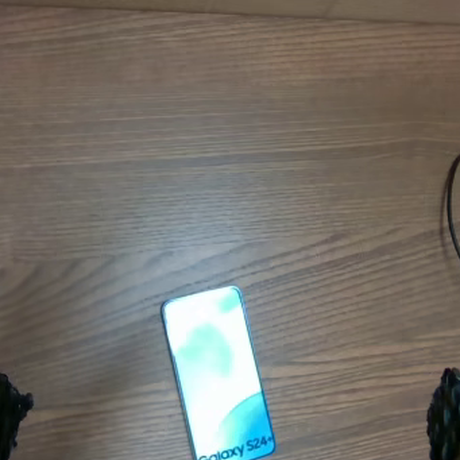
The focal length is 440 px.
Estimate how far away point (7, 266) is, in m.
0.380
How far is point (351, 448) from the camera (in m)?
0.430
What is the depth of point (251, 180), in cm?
45.1
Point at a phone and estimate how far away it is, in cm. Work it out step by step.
Pixel: (221, 393)
Edge pixels: (180, 389), (258, 372)
Apparent size = √((258 − 180)² + (389 − 372)²) = 80 px
Actual size ≈ 7.3 cm
Depth = focal length × actual size / apparent size = 440 × 7.3 / 80 = 40.1 cm
